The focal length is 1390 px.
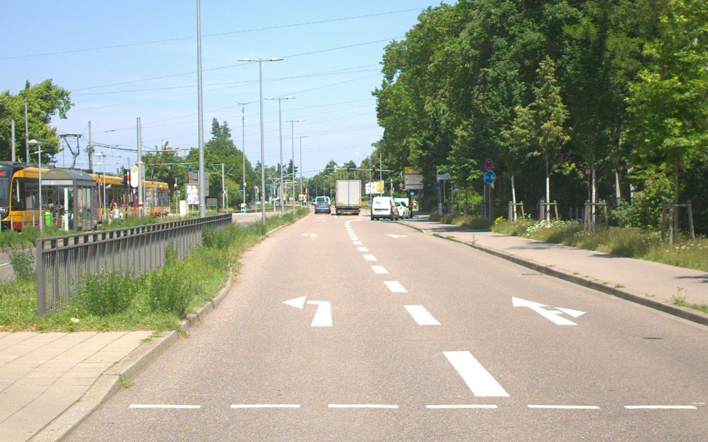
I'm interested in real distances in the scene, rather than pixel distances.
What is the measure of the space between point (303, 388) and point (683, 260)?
62.1 feet

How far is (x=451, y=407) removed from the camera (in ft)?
32.8

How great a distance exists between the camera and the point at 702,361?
13.0m

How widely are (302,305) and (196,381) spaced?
8.20m

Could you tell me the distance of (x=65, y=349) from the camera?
12.9m

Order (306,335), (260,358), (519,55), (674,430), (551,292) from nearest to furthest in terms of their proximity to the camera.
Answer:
(674,430)
(260,358)
(306,335)
(551,292)
(519,55)

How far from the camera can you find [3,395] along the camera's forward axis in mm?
10011

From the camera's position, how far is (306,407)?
10021mm

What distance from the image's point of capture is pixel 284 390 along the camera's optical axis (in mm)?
10849

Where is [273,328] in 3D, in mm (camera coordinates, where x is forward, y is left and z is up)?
(16262, 944, -1246)

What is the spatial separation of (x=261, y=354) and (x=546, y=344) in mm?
3011

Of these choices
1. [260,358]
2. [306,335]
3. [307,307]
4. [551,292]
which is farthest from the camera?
[551,292]

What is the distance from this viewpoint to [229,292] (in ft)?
67.7

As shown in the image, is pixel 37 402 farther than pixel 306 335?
No

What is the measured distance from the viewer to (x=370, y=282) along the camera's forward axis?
25.0m

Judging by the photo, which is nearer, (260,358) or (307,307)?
(260,358)

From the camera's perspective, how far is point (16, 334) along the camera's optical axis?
1443 centimetres

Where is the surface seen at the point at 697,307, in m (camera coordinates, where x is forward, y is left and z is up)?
(17.97, -4.43, -1.11)

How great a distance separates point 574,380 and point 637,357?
1.97 meters

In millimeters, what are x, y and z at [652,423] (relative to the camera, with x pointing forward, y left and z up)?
(9381, -2011, -1357)

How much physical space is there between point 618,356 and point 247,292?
9.66m

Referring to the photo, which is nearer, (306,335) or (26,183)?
(306,335)

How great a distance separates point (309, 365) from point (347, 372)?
60cm
